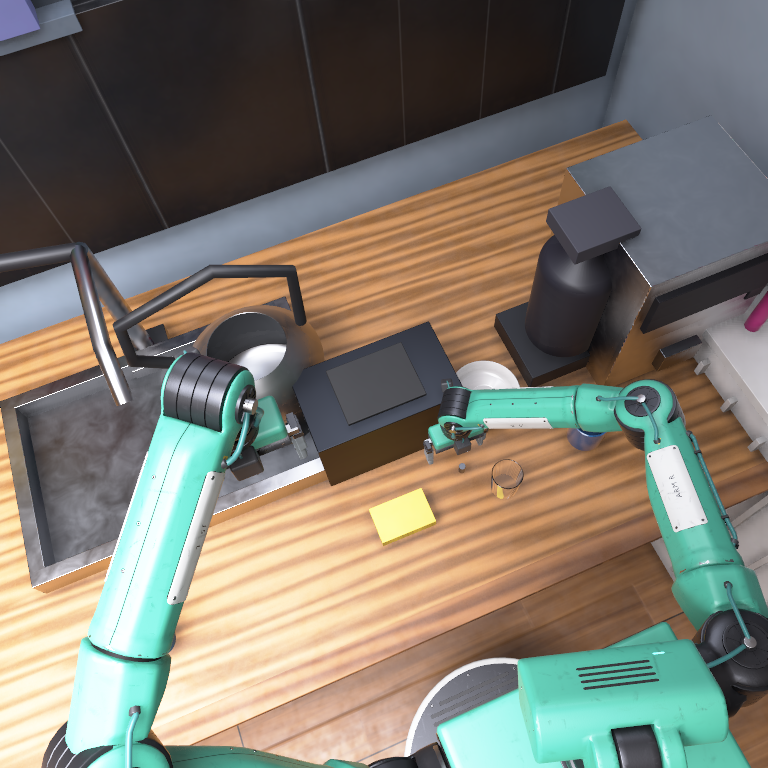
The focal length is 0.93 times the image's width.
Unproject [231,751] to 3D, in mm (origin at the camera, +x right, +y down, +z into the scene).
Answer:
(-163, 392, 766)

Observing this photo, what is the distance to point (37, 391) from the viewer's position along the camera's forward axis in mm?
1778

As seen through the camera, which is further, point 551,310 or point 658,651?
point 551,310

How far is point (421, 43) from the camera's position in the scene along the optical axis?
1.81 m

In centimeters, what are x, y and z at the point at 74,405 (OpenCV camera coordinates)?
(-78.5, 5.5, 182.3)

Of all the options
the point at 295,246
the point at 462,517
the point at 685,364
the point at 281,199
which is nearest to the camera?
the point at 462,517

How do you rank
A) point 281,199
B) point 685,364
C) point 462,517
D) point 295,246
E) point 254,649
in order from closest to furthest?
point 254,649, point 462,517, point 685,364, point 295,246, point 281,199

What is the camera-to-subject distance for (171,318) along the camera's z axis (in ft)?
6.33

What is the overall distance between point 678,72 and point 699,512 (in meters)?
1.48

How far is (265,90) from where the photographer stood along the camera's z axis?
1751 millimetres

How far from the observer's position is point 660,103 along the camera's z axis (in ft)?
7.02

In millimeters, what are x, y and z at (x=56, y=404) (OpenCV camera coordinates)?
(-827, 52, 1815)

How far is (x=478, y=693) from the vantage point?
2.05 metres

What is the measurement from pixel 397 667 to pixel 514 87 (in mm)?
1830

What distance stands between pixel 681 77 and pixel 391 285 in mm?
1006

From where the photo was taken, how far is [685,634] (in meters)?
2.34

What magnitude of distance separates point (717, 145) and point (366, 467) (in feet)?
3.37

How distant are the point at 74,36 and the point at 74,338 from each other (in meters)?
0.77

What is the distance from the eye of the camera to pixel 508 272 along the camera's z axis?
193.4cm

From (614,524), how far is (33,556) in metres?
1.29

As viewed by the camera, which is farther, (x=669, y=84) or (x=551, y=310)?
(x=669, y=84)

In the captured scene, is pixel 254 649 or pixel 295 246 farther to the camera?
pixel 295 246

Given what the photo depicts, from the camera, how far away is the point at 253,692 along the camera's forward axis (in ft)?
4.92
